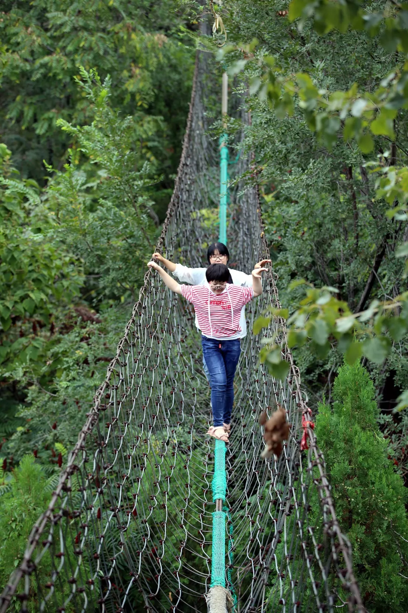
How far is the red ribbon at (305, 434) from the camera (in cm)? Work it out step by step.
Edge pixels: (304, 414), (302, 450)
Physical size ≈ 28.5 cm
Size in pixels = sqrt((304 - 302)^2 + (450 - 414)^2) = 36 px
Focal length ≈ 1660 px
Distance = focal length * physical size / size in pixels = 1660 * 28.5 / 36 = 1314.2 cm
